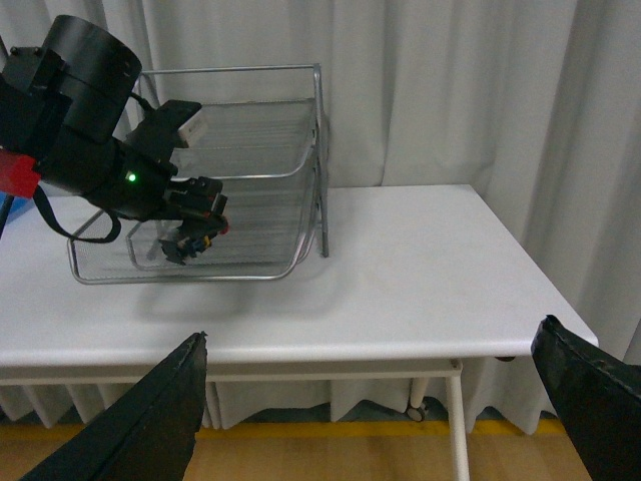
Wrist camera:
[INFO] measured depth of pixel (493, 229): 67.0 cm.
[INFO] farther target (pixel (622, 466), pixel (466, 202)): Pixel (466, 202).
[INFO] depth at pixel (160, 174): 34.9 cm.
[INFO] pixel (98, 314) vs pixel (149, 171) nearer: Pixel (149, 171).
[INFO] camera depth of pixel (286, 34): 66.4 cm.
